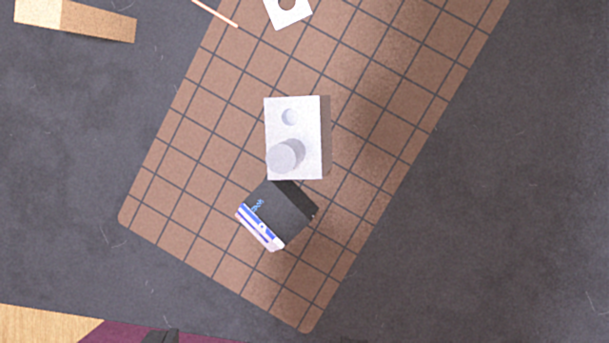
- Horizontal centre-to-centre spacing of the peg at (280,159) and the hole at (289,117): 2.7 centimetres
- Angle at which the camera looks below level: 77°
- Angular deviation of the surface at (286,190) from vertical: 1°
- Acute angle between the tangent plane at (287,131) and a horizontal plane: 0°
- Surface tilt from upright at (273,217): 90°
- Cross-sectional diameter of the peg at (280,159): 2.2 centimetres
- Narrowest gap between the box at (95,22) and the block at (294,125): 15.3 centimetres
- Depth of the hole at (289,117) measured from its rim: 2.1 centimetres
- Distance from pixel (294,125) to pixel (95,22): 18.6 centimetres
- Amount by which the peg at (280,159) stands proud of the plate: 4.6 centimetres
